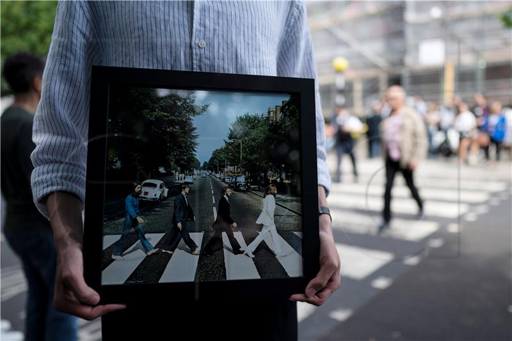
The camera sees the framed photograph at a depth of 108.4 cm.
From the look of it, the black picture frame is 105.3 cm from the camera.
Between the spot at (261, 45) and the spot at (64, 278), the one lying at greater depth is the spot at (261, 45).
Seen from the camera, the spot at (98, 24) lies at a depth of 121.3 cm.
